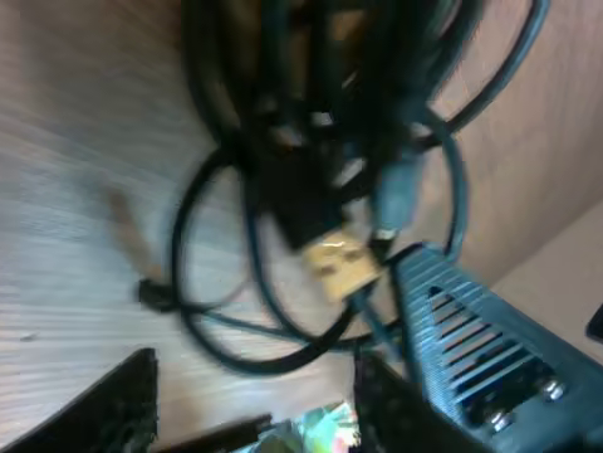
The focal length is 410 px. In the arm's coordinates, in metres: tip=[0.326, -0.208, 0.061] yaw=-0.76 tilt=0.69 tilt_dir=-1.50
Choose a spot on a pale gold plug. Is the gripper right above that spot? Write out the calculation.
Pale gold plug: at (343, 267)
Where the gripper would land: (143, 177)
Error right in the picture ≈ 0.023 m
Error up in the picture ≈ 0.023 m (as if seen from straight overhead; perspective puts the point's pixel below the landing spot)
Picture right, in the arm's axes = (cos(yaw), sin(yaw)) = (cos(-0.76), sin(-0.76)) = (0.725, -0.689)
Picture up, in the arm's axes = (-sin(yaw), cos(yaw)) = (0.689, 0.725)
Move = error right × picture right + error up × picture up = 0.023 × (0.725, -0.689) + 0.023 × (0.689, 0.725) = (0.033, 0.001) m
New position = tip + move = (0.326, -0.208) + (0.033, 0.001) = (0.359, -0.207) m
Length of the move = √(0.033² + 0.001²) = 0.033 m
Lined up (within 0.02 m)? 0.033 ≥ 0.02, so no
